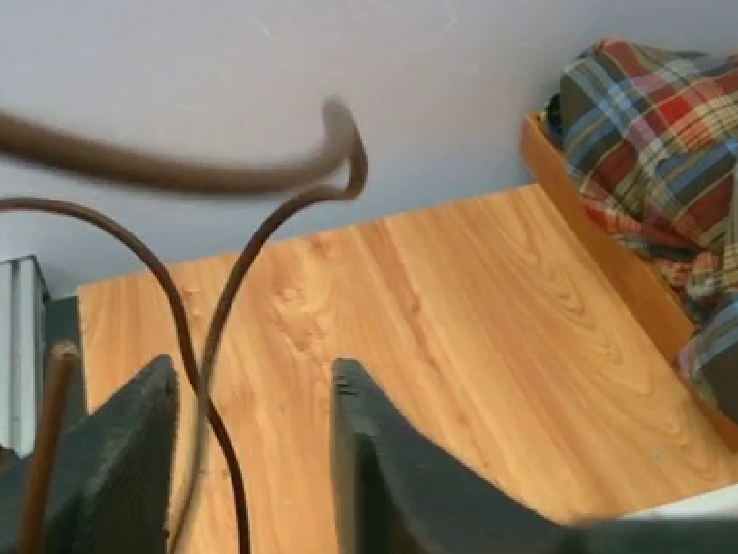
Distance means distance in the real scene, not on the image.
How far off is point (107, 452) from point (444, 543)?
4.5 centimetres

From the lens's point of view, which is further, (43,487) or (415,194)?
(415,194)

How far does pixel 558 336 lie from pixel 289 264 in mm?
222

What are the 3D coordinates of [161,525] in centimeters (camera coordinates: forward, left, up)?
(12.5, 3.2, -3.8)

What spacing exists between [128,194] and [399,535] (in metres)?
0.656

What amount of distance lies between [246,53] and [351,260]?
0.188 metres

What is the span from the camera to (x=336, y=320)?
25.46 inches

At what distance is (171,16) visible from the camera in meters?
0.607

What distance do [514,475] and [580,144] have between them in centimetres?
24.1

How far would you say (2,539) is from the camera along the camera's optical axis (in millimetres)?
68

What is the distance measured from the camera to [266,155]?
2.328 ft

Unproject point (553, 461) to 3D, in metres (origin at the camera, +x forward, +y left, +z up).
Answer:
(0.551, -0.117, -0.119)

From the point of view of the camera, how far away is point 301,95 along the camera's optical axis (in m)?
0.683

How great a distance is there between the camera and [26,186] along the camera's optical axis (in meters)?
0.661

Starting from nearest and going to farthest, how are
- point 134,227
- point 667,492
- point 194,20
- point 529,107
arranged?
point 667,492 → point 194,20 → point 134,227 → point 529,107

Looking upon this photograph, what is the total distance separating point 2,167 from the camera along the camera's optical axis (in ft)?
2.110

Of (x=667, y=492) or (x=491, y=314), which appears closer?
(x=667, y=492)

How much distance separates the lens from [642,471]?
54.6 centimetres

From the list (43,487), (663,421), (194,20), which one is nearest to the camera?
(43,487)

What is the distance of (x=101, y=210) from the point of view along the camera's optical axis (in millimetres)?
692

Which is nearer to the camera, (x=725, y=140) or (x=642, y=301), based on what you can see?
(x=725, y=140)

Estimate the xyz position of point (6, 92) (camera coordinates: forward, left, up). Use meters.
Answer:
(0.605, 0.275, 0.140)

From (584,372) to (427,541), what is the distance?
55.8 centimetres
